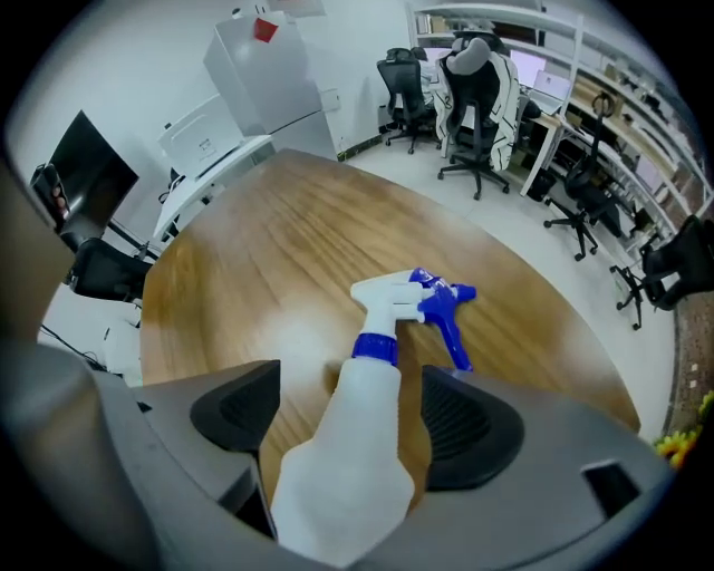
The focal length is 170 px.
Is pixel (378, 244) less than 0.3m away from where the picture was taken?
yep
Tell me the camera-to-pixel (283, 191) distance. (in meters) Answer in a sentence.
Pixel (283, 191) sits 0.280m from the camera.
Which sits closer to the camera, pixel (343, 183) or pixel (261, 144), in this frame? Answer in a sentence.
Looking at pixel (343, 183) and pixel (261, 144), what sits nearer the lens is pixel (343, 183).
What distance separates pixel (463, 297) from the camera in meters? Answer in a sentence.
In camera coordinates, pixel (463, 297) has a depth of 0.134m.
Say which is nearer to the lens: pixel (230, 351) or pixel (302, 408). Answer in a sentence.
Of pixel (302, 408) and pixel (230, 351), the one nearer the lens is pixel (302, 408).
